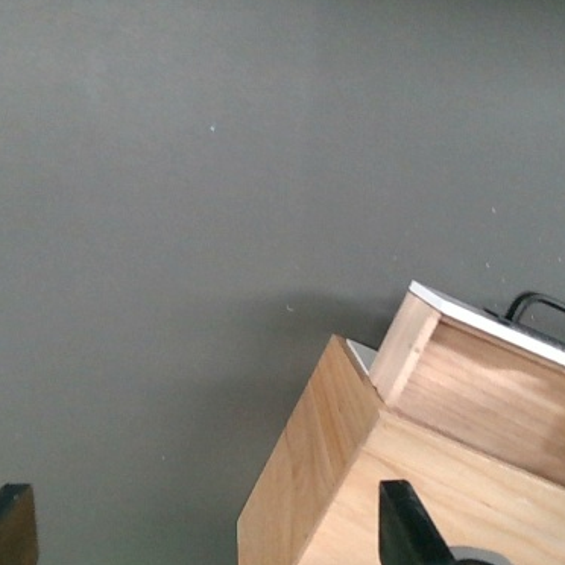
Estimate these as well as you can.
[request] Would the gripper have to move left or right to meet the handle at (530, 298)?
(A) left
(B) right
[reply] B
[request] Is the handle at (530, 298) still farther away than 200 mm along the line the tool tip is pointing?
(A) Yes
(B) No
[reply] A
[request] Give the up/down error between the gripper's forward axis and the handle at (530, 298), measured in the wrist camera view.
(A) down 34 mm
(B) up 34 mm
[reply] B
